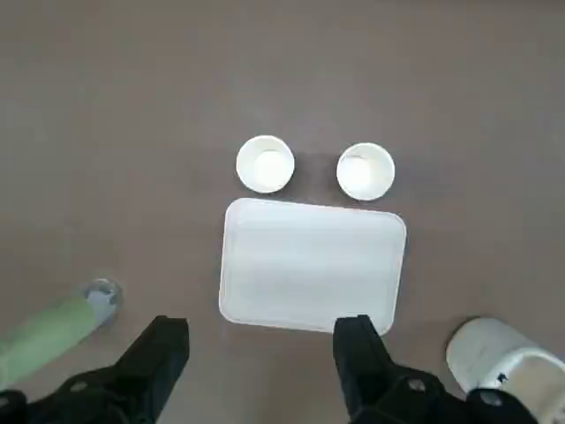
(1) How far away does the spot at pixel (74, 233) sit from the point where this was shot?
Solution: The range from the camera to the spot at pixel (74, 233) is 59.2 centimeters.
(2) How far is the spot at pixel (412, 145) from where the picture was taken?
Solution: The spot at pixel (412, 145) appears at a camera distance of 55.8 centimeters.
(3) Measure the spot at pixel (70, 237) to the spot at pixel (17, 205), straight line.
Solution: As the crow flies, the spot at pixel (70, 237) to the spot at pixel (17, 205) is 10.6 centimeters.
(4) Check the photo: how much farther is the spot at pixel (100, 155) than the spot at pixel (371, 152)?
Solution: Taking the spot at pixel (371, 152) as the reference, the spot at pixel (100, 155) is farther away by 8.0 centimeters.
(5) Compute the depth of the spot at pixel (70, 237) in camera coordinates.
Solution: The spot at pixel (70, 237) appears at a camera distance of 59.3 centimeters.
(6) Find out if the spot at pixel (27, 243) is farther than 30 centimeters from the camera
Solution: yes
